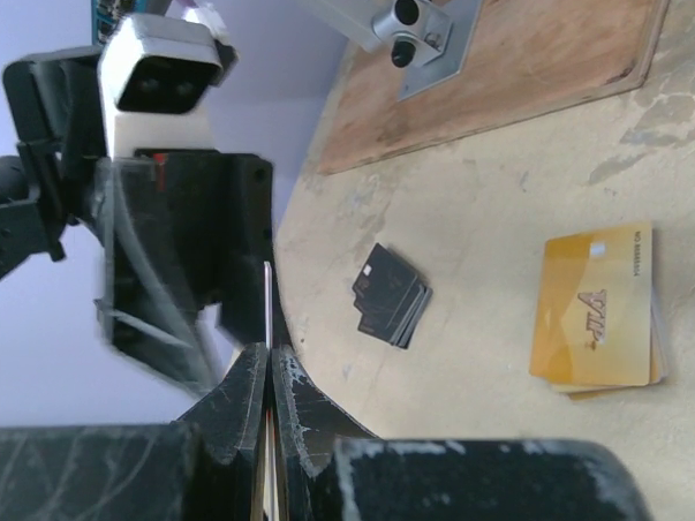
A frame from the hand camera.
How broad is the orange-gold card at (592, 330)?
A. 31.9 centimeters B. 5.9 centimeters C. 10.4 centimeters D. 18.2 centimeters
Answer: B
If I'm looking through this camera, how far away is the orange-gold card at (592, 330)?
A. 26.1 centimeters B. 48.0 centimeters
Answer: A
